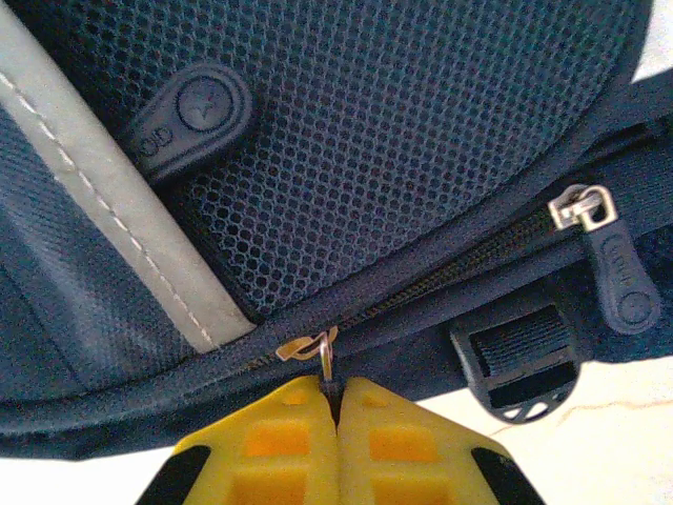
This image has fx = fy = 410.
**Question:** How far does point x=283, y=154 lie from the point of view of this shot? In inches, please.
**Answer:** ~4.0 in

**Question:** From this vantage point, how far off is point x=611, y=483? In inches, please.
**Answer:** ~7.0 in

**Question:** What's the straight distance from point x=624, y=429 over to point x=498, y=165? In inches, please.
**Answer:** ~5.9 in

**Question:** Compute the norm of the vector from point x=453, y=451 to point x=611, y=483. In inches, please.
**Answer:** ~6.8 in

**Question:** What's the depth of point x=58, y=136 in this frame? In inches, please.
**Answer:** ~3.5 in

